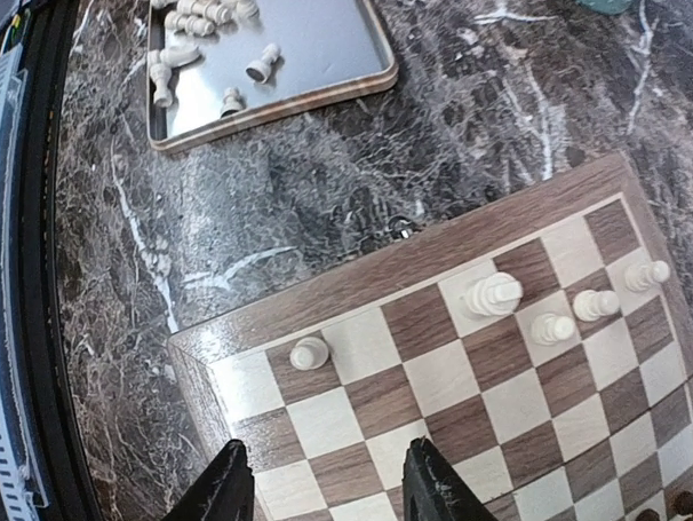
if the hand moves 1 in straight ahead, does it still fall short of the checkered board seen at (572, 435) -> yes
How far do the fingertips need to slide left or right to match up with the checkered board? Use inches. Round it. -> right 5 in
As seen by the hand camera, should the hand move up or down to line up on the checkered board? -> down
